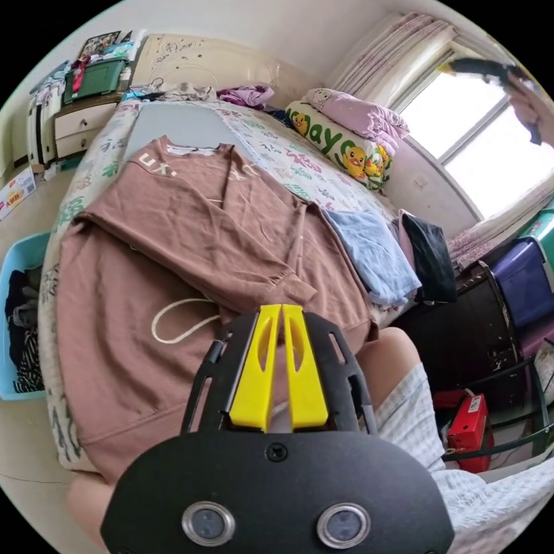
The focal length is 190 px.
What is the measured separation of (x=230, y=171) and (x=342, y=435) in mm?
563

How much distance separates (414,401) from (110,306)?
0.549m

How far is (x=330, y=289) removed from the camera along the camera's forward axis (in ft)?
1.282

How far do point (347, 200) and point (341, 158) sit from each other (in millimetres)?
519

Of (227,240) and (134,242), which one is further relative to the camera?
(227,240)

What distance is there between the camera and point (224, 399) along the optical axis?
6.1cm

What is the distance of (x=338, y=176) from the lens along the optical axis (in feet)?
3.243

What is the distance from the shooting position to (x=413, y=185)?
3.899 ft

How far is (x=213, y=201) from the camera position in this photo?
1.272ft

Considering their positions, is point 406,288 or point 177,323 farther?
point 406,288

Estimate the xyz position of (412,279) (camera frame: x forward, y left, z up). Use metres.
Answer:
(0.541, -0.450, 0.006)

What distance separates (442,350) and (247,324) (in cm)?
99.0

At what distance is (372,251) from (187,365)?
1.711 ft

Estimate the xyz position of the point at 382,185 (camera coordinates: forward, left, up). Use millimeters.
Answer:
(1322, -832, 764)

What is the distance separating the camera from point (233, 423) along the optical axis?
0.054 meters

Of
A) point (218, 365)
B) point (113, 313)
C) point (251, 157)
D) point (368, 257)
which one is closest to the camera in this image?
point (218, 365)

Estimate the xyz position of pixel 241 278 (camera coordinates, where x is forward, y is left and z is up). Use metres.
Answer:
(0.287, 0.053, -0.002)

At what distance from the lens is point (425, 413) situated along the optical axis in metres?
0.252

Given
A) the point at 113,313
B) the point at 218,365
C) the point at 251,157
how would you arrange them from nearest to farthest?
1. the point at 218,365
2. the point at 113,313
3. the point at 251,157

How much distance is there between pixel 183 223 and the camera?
31.0cm

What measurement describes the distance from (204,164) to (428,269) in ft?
2.752

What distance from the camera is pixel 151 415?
0.484 ft

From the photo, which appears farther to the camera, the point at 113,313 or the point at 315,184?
the point at 315,184
